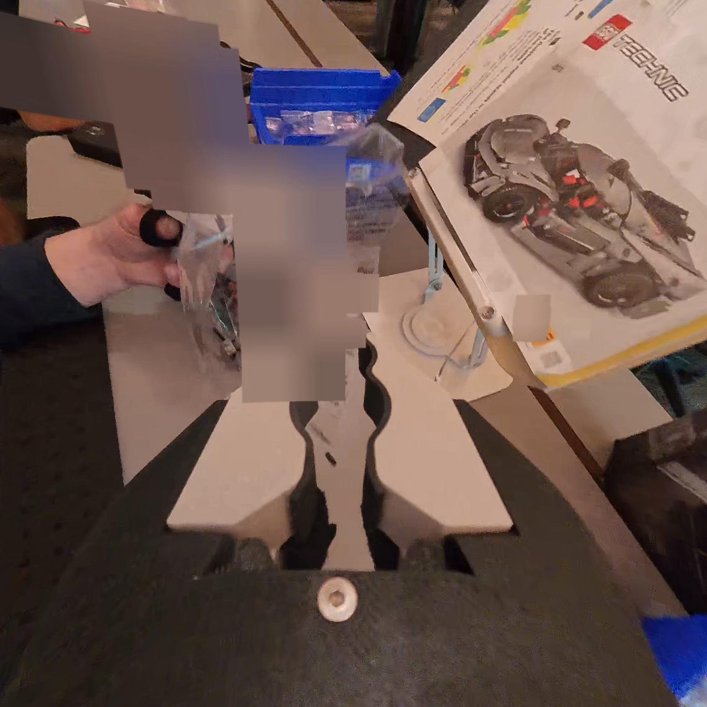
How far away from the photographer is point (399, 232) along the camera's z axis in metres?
0.603

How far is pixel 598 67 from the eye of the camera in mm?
290

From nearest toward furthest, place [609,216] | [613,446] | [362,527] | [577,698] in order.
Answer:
[577,698] → [609,216] → [362,527] → [613,446]

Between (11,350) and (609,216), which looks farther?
(11,350)

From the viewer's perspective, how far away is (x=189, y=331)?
0.432 m

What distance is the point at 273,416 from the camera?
8.7 cm

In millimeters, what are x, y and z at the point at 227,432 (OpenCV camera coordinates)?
(-31, 20, 81)

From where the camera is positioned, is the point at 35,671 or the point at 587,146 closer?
the point at 35,671

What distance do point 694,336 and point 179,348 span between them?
475mm

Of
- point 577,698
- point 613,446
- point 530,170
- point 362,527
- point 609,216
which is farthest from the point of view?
point 613,446

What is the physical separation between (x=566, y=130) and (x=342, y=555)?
0.427 meters

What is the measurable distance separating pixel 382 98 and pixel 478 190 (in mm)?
552

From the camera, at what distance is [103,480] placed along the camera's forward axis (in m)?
0.310

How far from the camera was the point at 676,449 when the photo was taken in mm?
348

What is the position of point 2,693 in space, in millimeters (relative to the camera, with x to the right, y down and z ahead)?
(-257, 249, 226)

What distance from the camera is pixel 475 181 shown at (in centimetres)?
32.3

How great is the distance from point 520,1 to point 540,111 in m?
0.197

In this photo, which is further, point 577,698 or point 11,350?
point 11,350

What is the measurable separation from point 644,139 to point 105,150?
70.1 centimetres

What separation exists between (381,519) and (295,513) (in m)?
0.020

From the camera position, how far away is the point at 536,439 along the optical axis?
1.420 ft

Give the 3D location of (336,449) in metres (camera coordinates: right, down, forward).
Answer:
(-0.021, 0.112, 0.383)

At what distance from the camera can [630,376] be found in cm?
51.3
